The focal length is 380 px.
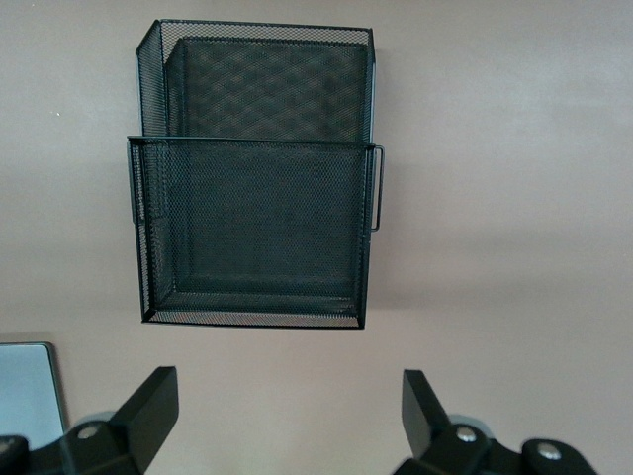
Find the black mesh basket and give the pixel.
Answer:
(256, 149)

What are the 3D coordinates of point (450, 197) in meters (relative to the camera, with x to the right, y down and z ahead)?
(0.186, -0.059, 0.540)

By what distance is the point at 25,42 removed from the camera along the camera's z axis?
49.4 centimetres

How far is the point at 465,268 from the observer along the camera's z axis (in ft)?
1.84

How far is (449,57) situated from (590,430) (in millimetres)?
627

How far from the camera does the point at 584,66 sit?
0.51 metres

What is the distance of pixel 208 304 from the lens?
1.468ft

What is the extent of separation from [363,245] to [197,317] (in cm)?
19.8

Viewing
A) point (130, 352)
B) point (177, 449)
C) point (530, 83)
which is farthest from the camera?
point (177, 449)

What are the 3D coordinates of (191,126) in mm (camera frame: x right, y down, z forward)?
(-173, -153, 517)

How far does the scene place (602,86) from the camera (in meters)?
0.51

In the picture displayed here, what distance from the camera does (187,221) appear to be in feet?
1.75

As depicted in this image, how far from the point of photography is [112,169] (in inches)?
20.82

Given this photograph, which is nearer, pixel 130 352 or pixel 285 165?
pixel 285 165

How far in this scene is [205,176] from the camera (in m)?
0.52

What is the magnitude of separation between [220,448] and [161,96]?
1.785 ft

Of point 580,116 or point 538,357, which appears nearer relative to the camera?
point 580,116

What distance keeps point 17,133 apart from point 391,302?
574 millimetres
